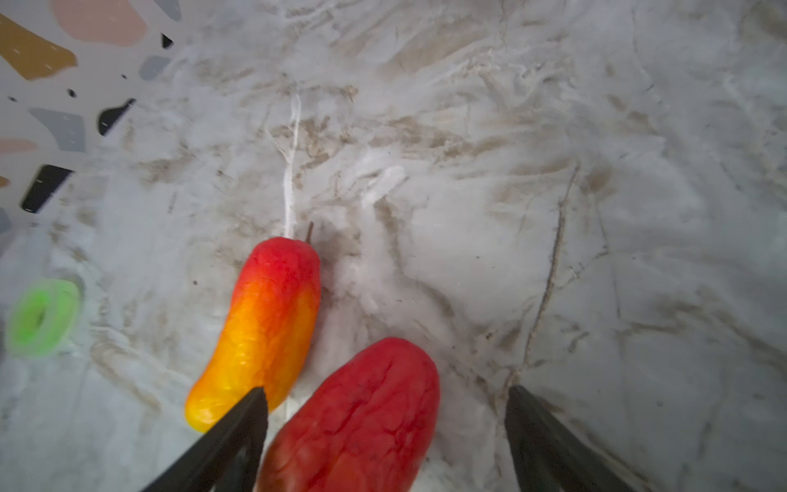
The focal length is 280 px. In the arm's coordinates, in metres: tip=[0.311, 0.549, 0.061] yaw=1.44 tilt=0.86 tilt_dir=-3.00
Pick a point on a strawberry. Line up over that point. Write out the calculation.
Strawberry: pixel (362, 421)
Where the gripper would land: (388, 397)
Error right in the image ~ -0.007 m
Error up in the image ~ -0.006 m
Image right, in the arm's axes = (cos(yaw), sin(yaw)) = (cos(1.44), sin(1.44)) = (0.130, 0.991)
Image up, in the arm's axes = (-sin(yaw), cos(yaw)) = (-0.991, 0.130)
Move = error right * image right + error up * image up = -0.007 * (0.130, 0.991) + (-0.006) * (-0.991, 0.130) = (0.005, -0.008) m
Target = tip + move = (0.311, 0.549) + (0.005, -0.008) = (0.316, 0.541) m
Distance to move = sqrt(0.005**2 + (-0.008)**2) = 0.009 m
Lined up before the move (within 0.02 m)? 0.009 < 0.02, so yes
